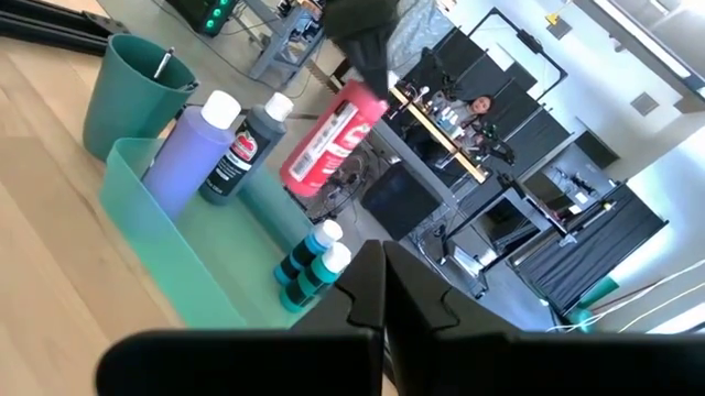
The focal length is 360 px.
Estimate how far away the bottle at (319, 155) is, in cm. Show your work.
True size ~ 13.7 cm
Edge pixels: (292, 191), (370, 91)
Apparent size = sqrt((370 - 292)**2 + (191 - 91)**2) = 127 px
Depth = focal length * true size / apparent size = 360 * 13.7 / 127 = 38.8 cm
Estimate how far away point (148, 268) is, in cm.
33.5
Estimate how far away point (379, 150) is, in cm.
351.0
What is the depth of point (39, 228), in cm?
29.7
